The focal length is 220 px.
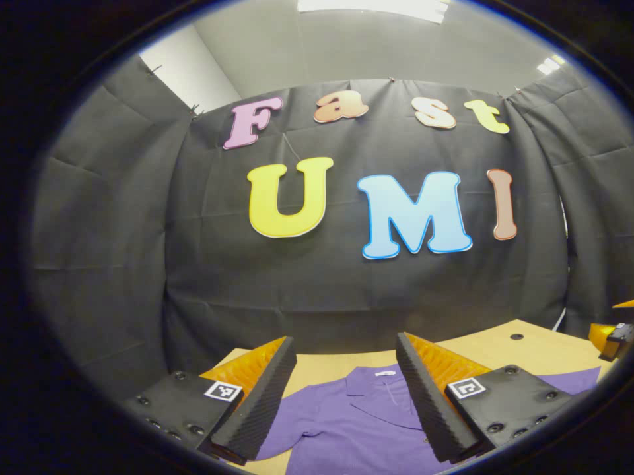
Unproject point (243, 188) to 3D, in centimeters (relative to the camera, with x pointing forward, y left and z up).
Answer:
(90.3, 34.0, 25.2)

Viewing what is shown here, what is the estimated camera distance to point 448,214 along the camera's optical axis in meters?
0.651

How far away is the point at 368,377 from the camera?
45.9cm

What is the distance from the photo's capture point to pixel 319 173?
82.1 centimetres

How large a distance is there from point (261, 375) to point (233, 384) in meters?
0.019

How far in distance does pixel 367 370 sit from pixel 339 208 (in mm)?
630

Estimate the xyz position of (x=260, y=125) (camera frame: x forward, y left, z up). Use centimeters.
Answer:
(99.6, 33.5, 70.0)

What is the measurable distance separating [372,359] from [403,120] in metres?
1.129

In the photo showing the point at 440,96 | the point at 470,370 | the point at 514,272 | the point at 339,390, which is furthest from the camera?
the point at 440,96

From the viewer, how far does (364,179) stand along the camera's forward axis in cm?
76.3

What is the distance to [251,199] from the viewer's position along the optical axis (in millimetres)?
874

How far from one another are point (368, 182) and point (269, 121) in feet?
2.325

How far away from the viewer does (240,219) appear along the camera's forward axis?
2.854 ft

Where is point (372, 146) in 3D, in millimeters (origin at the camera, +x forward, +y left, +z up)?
(795, -221, 442)

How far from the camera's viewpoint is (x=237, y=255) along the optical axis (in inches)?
33.10

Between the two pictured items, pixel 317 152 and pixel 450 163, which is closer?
pixel 450 163

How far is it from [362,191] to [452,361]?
0.735m

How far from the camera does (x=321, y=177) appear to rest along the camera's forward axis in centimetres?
81.6

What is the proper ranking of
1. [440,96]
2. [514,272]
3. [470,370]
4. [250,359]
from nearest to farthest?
[470,370] < [250,359] < [514,272] < [440,96]

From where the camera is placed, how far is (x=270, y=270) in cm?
79.3

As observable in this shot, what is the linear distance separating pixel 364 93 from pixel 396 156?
1.793ft

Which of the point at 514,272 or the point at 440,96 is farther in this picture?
the point at 440,96

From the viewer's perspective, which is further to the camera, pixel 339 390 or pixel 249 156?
pixel 249 156
